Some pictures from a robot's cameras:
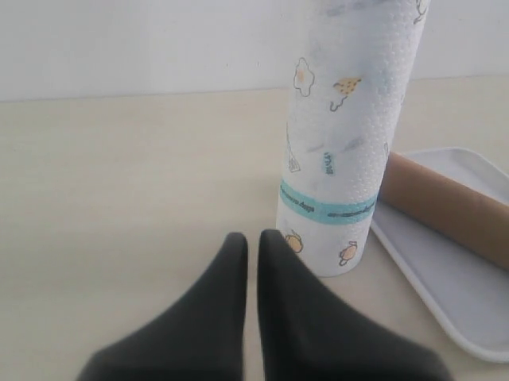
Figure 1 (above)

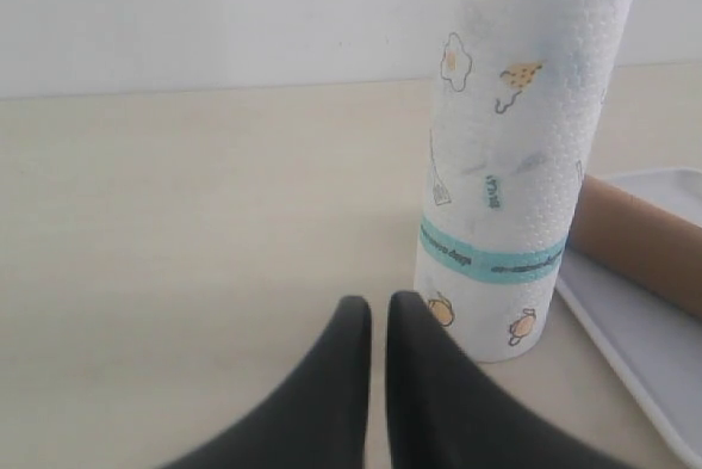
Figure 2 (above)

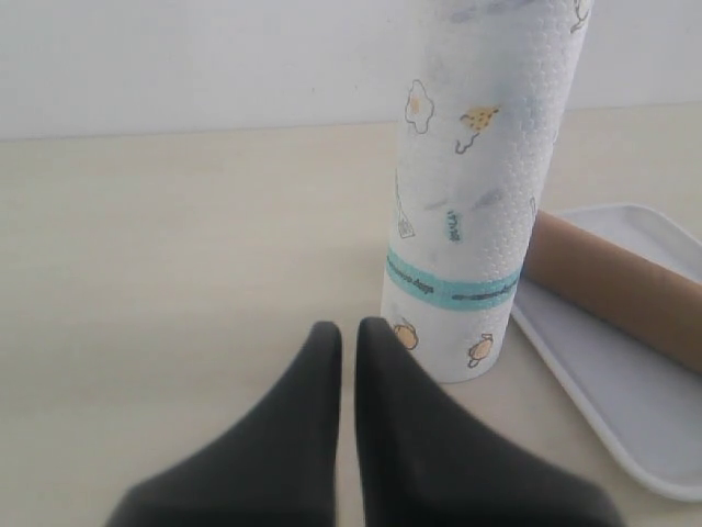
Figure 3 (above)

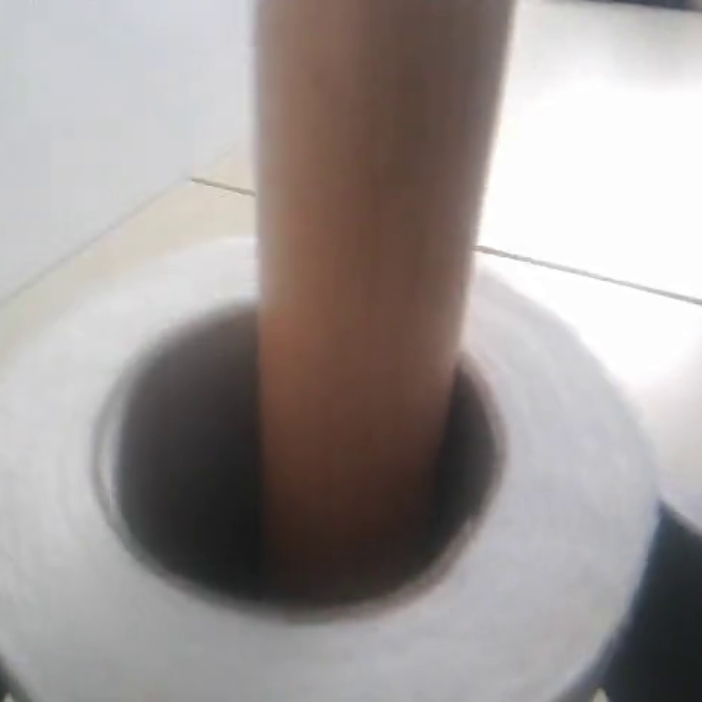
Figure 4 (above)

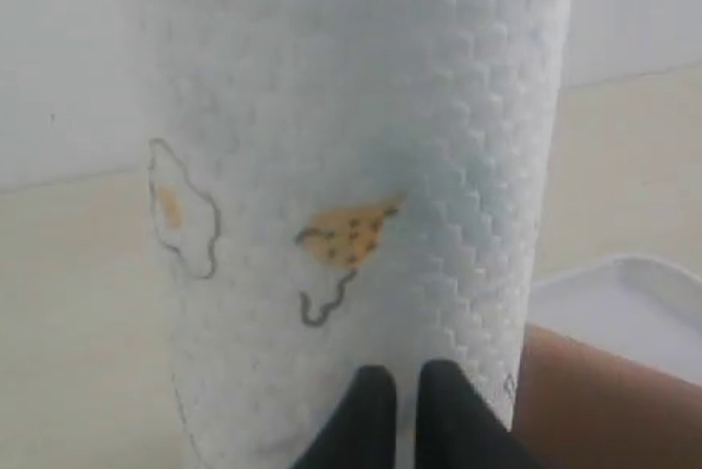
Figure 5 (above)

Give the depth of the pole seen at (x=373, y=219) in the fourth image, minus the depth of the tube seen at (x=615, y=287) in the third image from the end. -11.6 inches
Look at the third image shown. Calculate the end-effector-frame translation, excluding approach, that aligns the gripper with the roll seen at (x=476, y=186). right 2.4 inches / up 0.1 inches
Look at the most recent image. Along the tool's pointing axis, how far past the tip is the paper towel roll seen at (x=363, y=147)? 0.4 inches
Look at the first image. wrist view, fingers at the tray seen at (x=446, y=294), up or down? down
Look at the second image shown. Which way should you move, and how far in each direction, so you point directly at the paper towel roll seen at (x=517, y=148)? right 2.4 inches / up 0.1 inches
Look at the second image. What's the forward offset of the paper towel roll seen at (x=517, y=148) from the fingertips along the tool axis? 6.1 inches
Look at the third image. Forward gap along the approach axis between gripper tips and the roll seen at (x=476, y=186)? 6.1 inches
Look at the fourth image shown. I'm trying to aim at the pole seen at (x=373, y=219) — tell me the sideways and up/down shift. right 0.2 inches / up 2.3 inches
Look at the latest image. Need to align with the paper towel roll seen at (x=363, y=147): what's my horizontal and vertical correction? left 0.3 inches / up 1.8 inches
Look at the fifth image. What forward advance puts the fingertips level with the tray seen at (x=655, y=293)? 10.7 inches
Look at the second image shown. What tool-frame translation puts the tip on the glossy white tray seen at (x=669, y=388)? right 6.2 inches / down 5.3 inches / forward 6.6 inches
